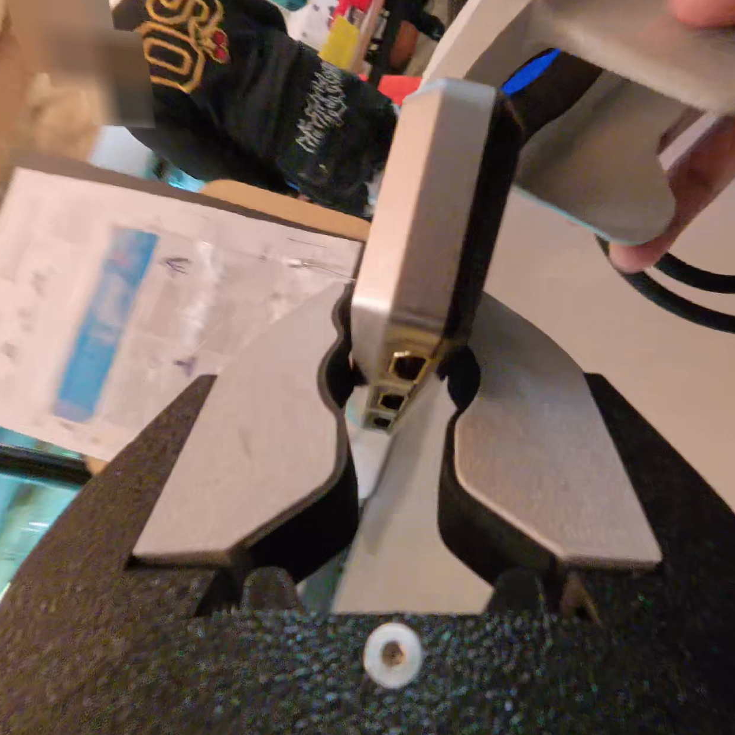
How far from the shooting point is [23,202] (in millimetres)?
569

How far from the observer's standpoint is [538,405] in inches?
3.33

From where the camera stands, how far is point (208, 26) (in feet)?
3.919

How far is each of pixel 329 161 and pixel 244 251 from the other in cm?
106.1

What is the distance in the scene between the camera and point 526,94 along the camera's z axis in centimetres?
13.4

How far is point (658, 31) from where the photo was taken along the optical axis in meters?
0.081

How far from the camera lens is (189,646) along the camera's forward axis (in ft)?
0.176

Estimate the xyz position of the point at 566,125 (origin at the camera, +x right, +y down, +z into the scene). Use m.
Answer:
(0.059, -0.073, 0.132)

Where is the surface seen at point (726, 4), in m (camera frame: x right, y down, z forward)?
(0.065, -0.066, 0.076)

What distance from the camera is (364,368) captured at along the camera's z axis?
92 millimetres

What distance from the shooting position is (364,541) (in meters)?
0.534

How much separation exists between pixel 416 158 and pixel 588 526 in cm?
5.8

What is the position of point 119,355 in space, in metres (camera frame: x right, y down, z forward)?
(-0.255, -0.017, 0.514)

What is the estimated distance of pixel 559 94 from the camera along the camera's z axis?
5.14 inches
